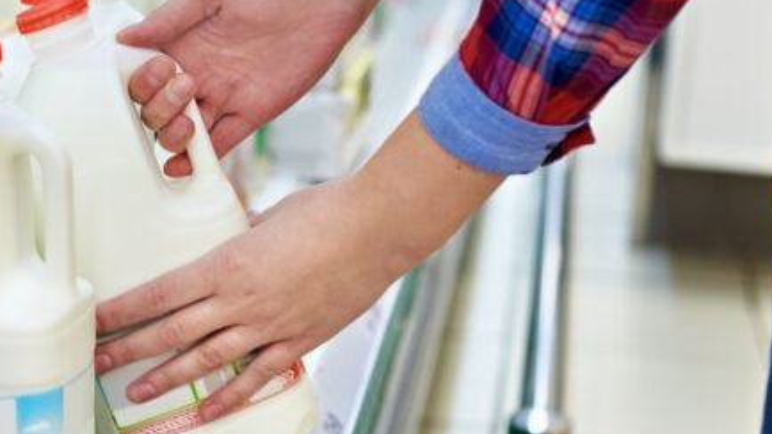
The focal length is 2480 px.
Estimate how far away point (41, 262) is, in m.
1.290
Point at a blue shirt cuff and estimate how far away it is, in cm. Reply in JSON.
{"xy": [484, 127], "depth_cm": 126.8}
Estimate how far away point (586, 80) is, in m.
1.257
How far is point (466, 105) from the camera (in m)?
1.274
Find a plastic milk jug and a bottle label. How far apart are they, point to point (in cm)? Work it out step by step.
Plastic milk jug: at (144, 251), depth ≈ 134.6 cm
Bottle label: at (173, 402), depth ≈ 136.3 cm
Difference across the image ≈ 8.5 cm
Depth difference = 136.3 - 134.6 = 1.7 cm
Total distance = sqrt(difference across the image^2 + depth difference^2) = sqrt(8.5^2 + 1.7^2) = 8.7 cm
